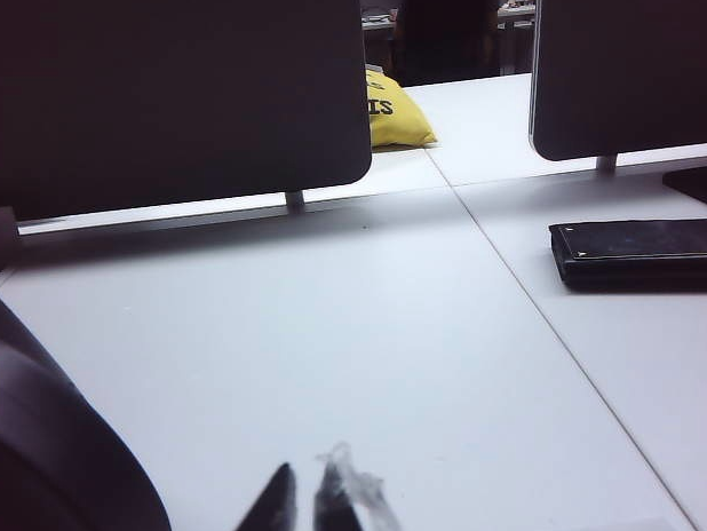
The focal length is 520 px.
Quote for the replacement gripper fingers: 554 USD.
**Question:** Depth-wise, the spot at (484,466) or the flat black case at pixel (637,252): which comes first? Reply in plain English.
**Answer:** The spot at (484,466) sits closer.

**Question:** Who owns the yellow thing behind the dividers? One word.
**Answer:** Unknown

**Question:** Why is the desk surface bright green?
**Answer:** It's not green, it's white.

**Question:** What depth would a depth sensor at the camera report for the spot at (522,76) in cm? Reply in plain English.
**Answer:** It's 125 centimeters away.

**Question:** Please report the distance between the lens and the yellow bag at pixel (391,109). Measure in cm. Reply in plain English.
**Answer:** About 83 centimeters from the camera.

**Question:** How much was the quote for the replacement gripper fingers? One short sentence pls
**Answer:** The quote was 554 USD.

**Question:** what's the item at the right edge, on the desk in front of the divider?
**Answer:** A flat black case

**Question:** Which is farther away in this picture, the spot at (408,445) or the bare tabletop at pixel (330,339)? Reply in plain English.
**Answer:** That would be the bare tabletop at pixel (330,339).

